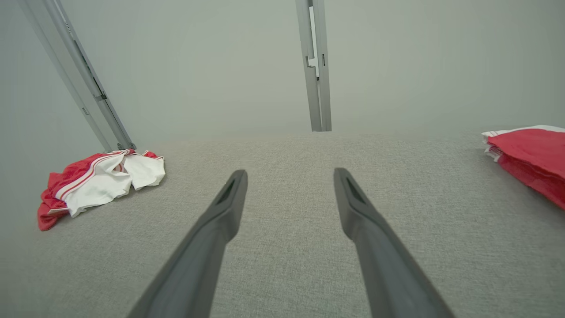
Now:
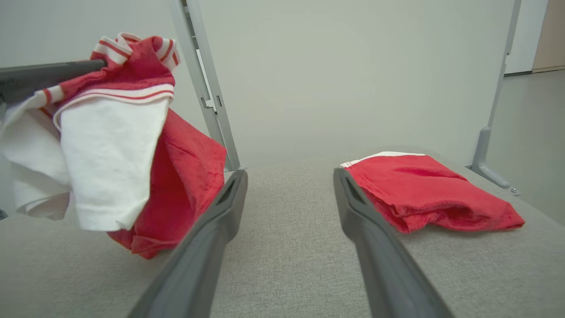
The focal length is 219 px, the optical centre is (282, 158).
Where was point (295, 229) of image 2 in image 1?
[423, 191]
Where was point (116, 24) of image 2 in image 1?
out of view
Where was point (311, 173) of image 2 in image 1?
[434, 141]
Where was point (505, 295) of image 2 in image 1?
out of view
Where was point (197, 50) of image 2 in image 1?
[309, 4]
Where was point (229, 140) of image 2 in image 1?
[325, 102]
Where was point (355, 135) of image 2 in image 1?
[476, 112]
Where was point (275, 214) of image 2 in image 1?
[397, 174]
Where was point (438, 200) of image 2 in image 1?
out of view
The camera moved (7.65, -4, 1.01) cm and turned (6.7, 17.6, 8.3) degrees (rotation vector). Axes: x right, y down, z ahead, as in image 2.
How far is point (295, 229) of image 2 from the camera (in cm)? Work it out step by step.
Same point in image 1: (423, 191)
Lens distortion: small
With the camera's turn undone = (423, 191) rotated by (-6.7, -17.6, -8.3) degrees = (348, 198)
Parallax in x = 348 - 295 = 53 px
Pixels from centre = 348 - 282 = 66 px
Depth = (focal length × move right - pixels from centre × move ahead) / parallax = (219 × 7.65 - 66 × 1.01) / 53 = (1675.35 - 66.66) / 53 = 1608.69 / 53 = 30.4 cm
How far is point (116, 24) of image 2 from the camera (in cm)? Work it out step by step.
Same point in image 1: out of view, so can't triangulate
Depth ≈ 61.2 cm
